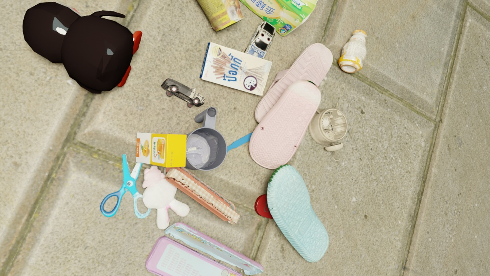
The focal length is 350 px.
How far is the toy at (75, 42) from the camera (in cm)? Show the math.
Opposite edges: (22, 32), (142, 32)
True span across the line of sight ≈ 21.1 cm
Span in the image = 142 - 22 = 120 px
Distance from the camera = focal length · true span / span in the image = 350 · 21.1 / 120 = 61.5 cm
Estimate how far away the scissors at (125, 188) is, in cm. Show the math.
Opposite edges: (138, 162), (138, 218)
True span across the line of sight ≈ 11.0 cm
Span in the image = 218 - 162 = 56 px
Distance from the camera = focal length · true span / span in the image = 350 · 11.0 / 56 = 68.8 cm
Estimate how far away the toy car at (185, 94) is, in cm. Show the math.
Opposite edges: (162, 82), (202, 104)
True span across the line of sight ≈ 9.6 cm
Span in the image = √((202 - 162)² + (104 - 82)²) = 46 px
Distance from the camera = focal length · true span / span in the image = 350 · 9.6 / 46 = 73.0 cm
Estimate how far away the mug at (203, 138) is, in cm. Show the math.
Opposite edges: (209, 107), (206, 170)
True span across the line of sight ≈ 12.7 cm
Span in the image = √((209 - 206)² + (170 - 107)²) = 63 px
Distance from the camera = focal length · true span / span in the image = 350 · 12.7 / 63 = 70.6 cm
